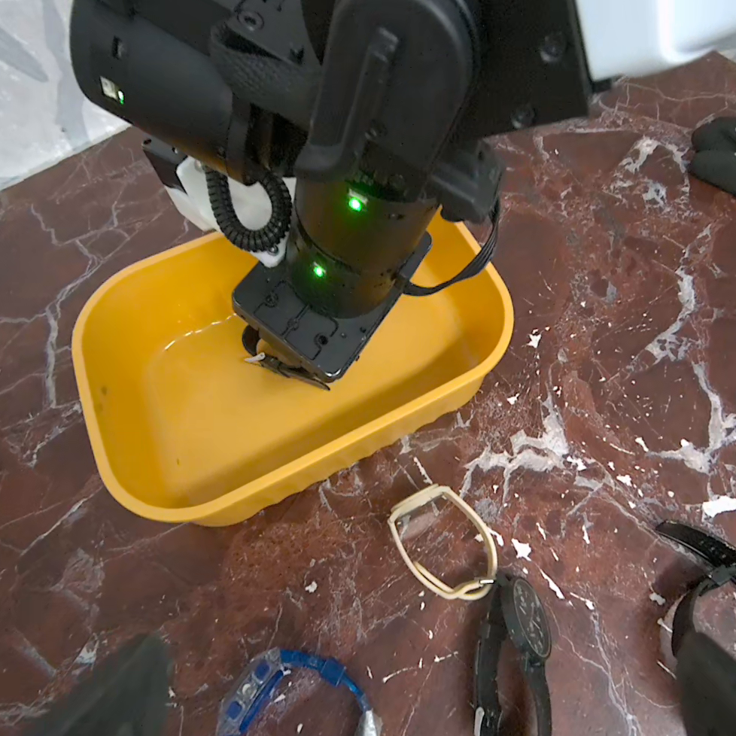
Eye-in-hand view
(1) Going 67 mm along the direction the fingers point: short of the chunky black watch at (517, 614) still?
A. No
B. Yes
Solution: B.
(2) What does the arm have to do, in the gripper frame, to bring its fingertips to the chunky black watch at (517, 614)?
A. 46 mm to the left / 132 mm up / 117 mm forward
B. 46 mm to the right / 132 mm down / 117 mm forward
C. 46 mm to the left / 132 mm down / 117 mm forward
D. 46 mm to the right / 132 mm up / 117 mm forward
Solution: B.
